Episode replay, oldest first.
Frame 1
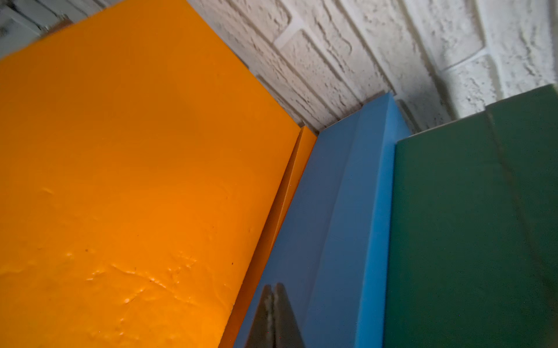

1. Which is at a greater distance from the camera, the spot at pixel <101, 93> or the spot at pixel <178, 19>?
I'd go with the spot at pixel <178, 19>.
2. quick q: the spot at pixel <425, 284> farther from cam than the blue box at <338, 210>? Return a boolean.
False
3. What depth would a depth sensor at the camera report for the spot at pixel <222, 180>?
Somewhere near 22.2 centimeters.
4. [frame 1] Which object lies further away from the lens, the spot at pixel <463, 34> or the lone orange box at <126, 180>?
That would be the spot at pixel <463, 34>.
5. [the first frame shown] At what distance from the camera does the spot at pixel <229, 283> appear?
Close to 20.2 centimeters.
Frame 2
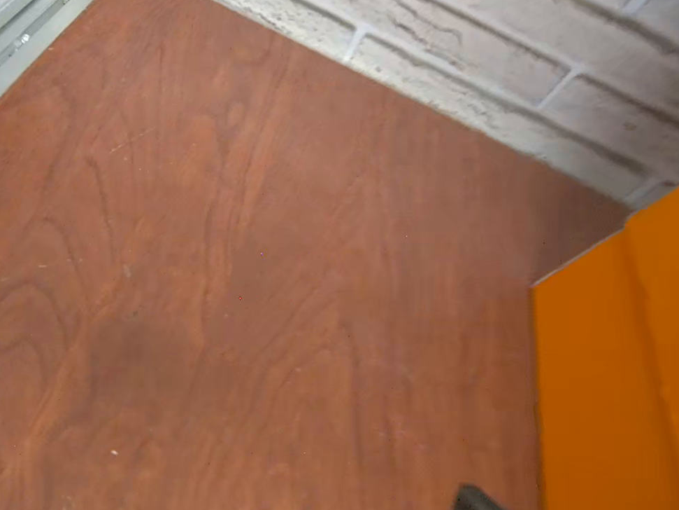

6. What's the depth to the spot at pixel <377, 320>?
About 32.1 centimeters from the camera.
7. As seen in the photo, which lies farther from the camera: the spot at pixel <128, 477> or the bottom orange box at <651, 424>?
The bottom orange box at <651, 424> sits farther back.
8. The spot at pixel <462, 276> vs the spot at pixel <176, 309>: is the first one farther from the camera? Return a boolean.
True
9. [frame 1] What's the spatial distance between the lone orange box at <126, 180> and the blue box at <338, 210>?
That's roughly 19.8 centimeters.
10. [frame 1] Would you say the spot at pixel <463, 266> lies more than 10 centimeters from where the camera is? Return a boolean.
True
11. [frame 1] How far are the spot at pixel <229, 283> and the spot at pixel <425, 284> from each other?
Straight line: 17.0 centimeters.
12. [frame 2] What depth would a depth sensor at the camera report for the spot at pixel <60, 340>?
Roughly 22.2 centimeters.
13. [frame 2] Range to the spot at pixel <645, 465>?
It's roughly 27.0 centimeters from the lens.
